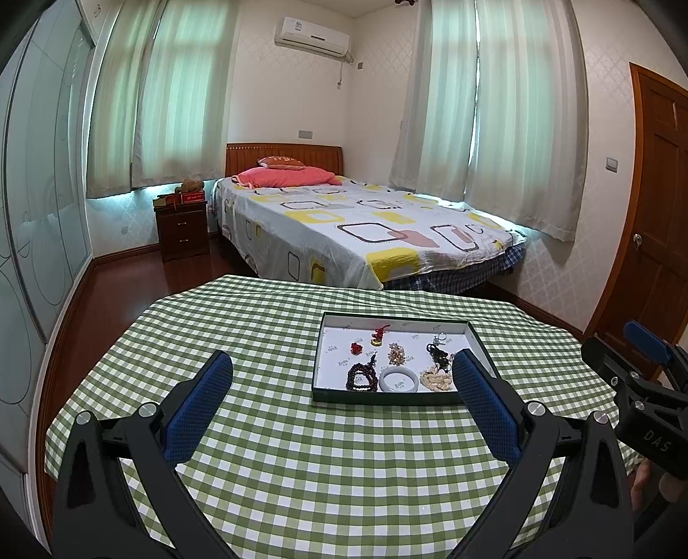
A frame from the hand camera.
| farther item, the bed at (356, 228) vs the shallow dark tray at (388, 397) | The bed. |
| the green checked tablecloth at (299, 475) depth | 26.8 cm. |
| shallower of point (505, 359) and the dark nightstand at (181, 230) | Point (505, 359). |
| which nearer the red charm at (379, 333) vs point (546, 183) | The red charm at (379, 333). |
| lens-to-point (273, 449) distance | 29.9 cm. |
